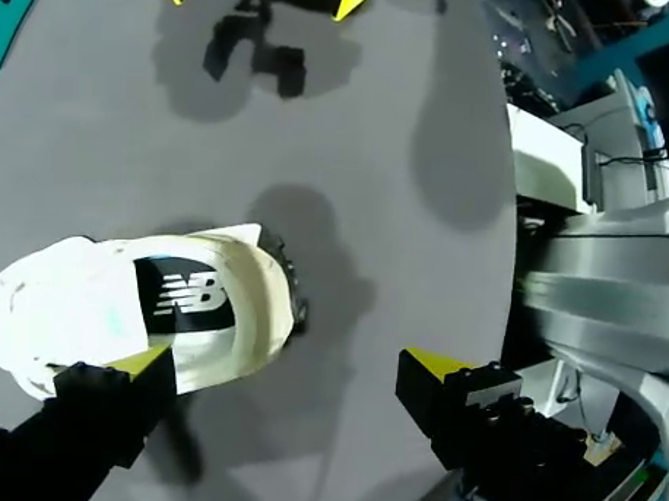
Input: From this vantage point, how far off is the point at (x=440, y=441), in millimetres? Digits only.
Output: 71
Input: Give me the depth of the point at (x=292, y=265). [millimetres] Digits only.
Output: 244
Input: Is the point at (x=430, y=186) more remote from the camera than the point at (x=180, y=83)? (Y/N)
Output: Y
Input: Of the point at (x=526, y=371) and the point at (x=360, y=98), is the latter farther from the camera? (Y/N)
Output: N
Input: the depth at the point at (x=358, y=240), in millimetres? Digits only.
Output: 258
